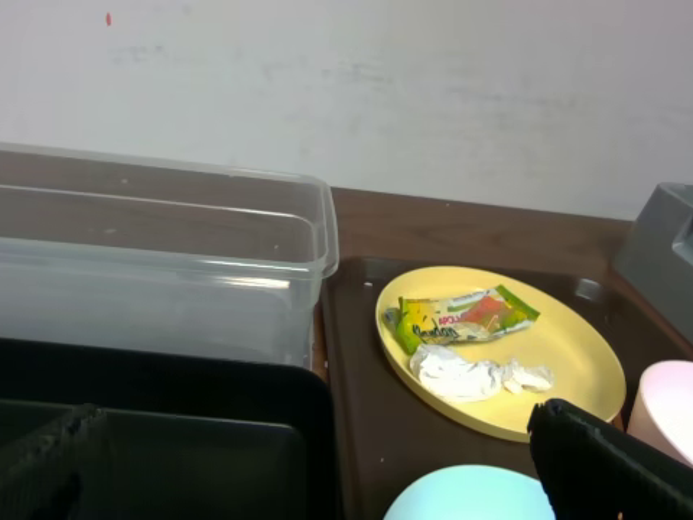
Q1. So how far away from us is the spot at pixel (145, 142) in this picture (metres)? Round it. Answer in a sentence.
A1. The distance between the lens and the spot at pixel (145, 142) is 0.55 meters.

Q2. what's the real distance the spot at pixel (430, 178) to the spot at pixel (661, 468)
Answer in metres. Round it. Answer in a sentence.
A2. The 3D distance between the spot at pixel (430, 178) and the spot at pixel (661, 468) comes to 0.57 meters.

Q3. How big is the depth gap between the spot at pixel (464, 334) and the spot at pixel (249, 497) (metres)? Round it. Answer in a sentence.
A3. Measured from the camera, the spot at pixel (464, 334) sits behind the spot at pixel (249, 497) by 0.14 meters.

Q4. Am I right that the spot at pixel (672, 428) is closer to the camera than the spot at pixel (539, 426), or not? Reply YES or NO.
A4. NO

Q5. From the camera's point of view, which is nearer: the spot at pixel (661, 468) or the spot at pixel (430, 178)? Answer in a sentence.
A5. Looking at the spot at pixel (661, 468) and the spot at pixel (430, 178), what sits nearer the lens is the spot at pixel (661, 468).

